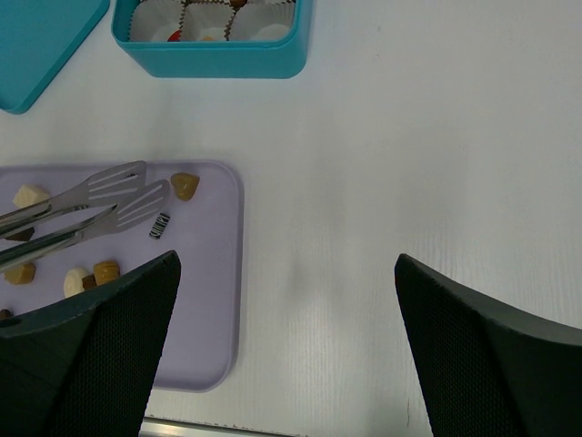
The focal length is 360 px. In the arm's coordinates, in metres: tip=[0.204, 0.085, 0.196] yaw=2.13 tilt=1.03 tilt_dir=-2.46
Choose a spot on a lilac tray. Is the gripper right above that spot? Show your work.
Lilac tray: at (205, 228)
Going straight down, the gripper lands at: (326, 266)
Error right in the image ≈ -0.120 m
Error up in the image ≈ 0.036 m
Image right, in the arm's axes = (cos(yaw), sin(yaw)) = (cos(2.13), sin(2.13)) = (-0.531, 0.848)
Image up, in the arm's axes = (-sin(yaw), cos(yaw)) = (-0.848, -0.531)
Move = error right × image right + error up × image up = -0.120 × (-0.531, 0.848) + 0.036 × (-0.848, -0.531) = (0.033, -0.121) m
New position = tip + move = (0.204, 0.085) + (0.033, -0.121) = (0.237, -0.036) m
Length of the move = √(0.033² + (-0.121)²) = 0.125 m
Lined up (within 0.02 m)? 0.125 ≥ 0.02, so no
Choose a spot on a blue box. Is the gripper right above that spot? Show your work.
Blue box: at (265, 59)
Going straight down, the gripper lands at: (326, 266)
Error right in the image ≈ -0.052 m
Error up in the image ≈ 0.190 m
Image right, in the arm's axes = (cos(yaw), sin(yaw)) = (cos(2.13), sin(2.13)) = (-0.531, 0.848)
Image up, in the arm's axes = (-sin(yaw), cos(yaw)) = (-0.848, -0.531)
Move = error right × image right + error up × image up = -0.052 × (-0.531, 0.848) + 0.190 × (-0.848, -0.531) = (-0.134, -0.145) m
New position = tip + move = (0.204, 0.085) + (-0.134, -0.145) = (0.070, -0.060) m
Length of the move = √((-0.134)² + (-0.145)²) = 0.197 m
Lined up (within 0.02 m)? 0.197 ≥ 0.02, so no
